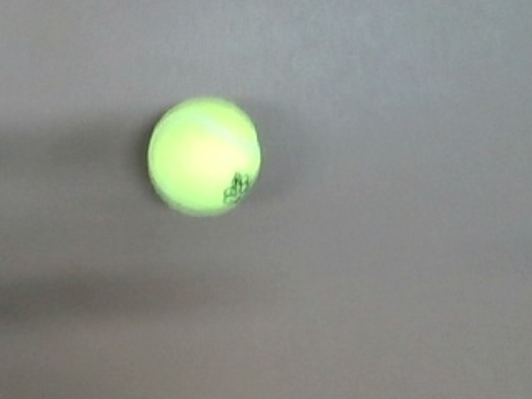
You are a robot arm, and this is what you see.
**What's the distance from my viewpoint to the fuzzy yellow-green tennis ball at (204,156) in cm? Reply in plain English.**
The camera is 37.0 centimeters from the fuzzy yellow-green tennis ball at (204,156).

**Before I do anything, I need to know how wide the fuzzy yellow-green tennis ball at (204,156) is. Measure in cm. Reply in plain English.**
Roughly 6.5 centimeters.

